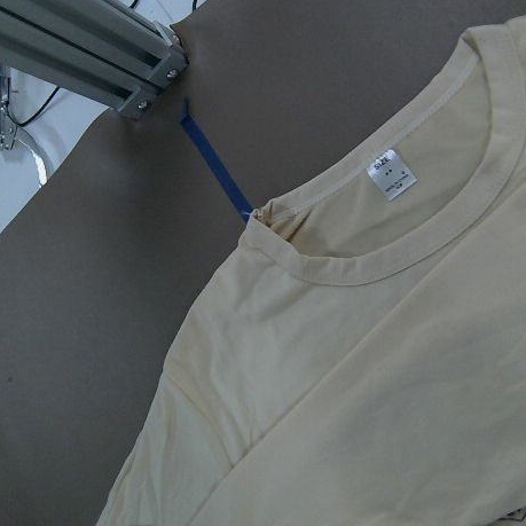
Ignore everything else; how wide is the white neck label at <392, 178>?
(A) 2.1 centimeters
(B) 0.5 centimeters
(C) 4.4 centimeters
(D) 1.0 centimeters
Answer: (A)
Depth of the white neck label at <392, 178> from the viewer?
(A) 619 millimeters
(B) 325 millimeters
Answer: (B)
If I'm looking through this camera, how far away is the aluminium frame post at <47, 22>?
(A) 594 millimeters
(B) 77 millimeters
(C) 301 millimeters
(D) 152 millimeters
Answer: (C)
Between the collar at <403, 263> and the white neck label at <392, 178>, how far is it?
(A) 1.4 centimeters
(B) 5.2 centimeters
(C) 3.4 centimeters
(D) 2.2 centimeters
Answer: (B)
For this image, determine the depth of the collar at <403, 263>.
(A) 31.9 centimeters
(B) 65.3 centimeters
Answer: (A)
